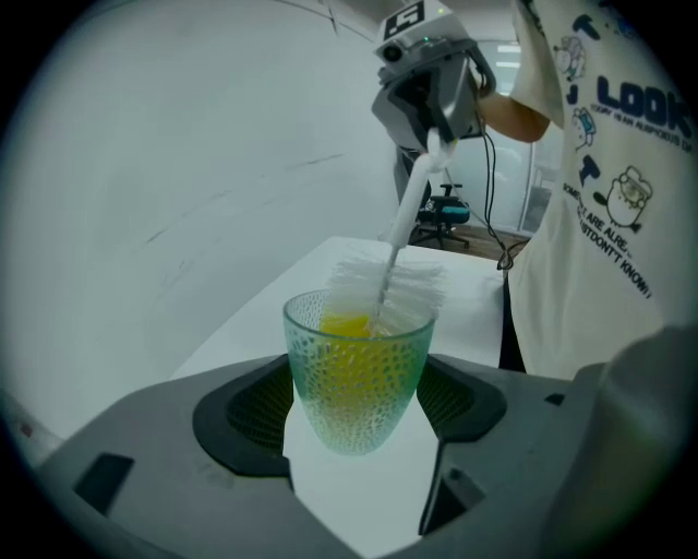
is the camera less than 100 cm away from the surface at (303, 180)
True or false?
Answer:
True.
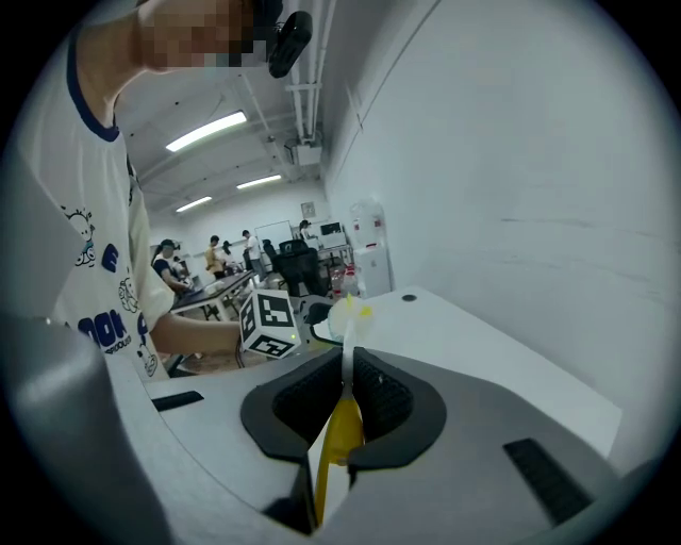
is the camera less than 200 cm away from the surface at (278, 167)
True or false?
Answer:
False.
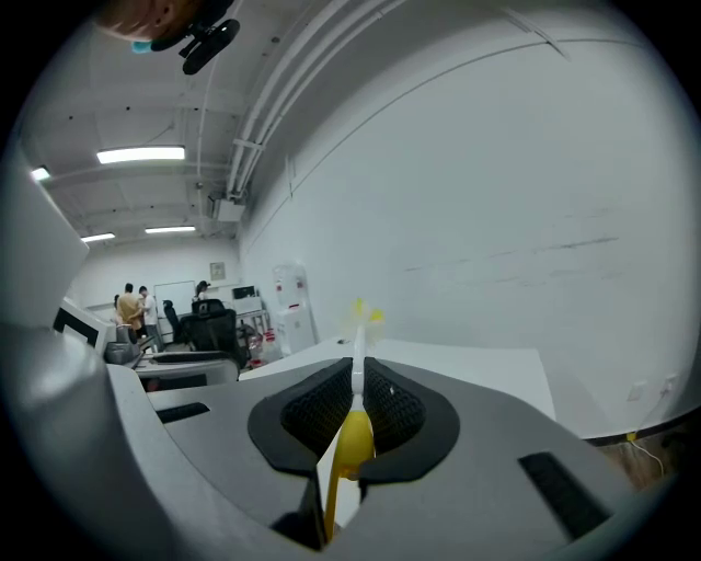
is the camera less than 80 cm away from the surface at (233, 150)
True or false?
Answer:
False.
